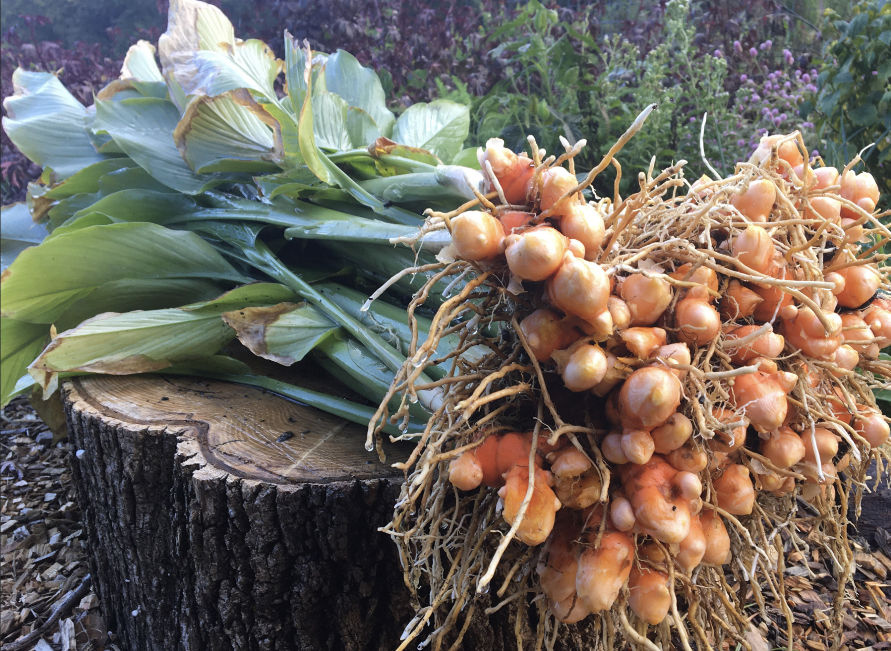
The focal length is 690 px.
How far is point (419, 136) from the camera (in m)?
0.772
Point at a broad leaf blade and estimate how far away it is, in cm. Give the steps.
Pixel: (148, 336)
Edges: (29, 370), (292, 297)
Apparent span = √((292 - 29)² + (370 - 297)²) = 273 px
Real span ≈ 22.0 cm
Depth = focal length · real span / apparent span = 690 · 22.0 / 273 = 55.6 cm
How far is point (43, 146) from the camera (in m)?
0.764
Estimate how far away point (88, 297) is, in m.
0.593
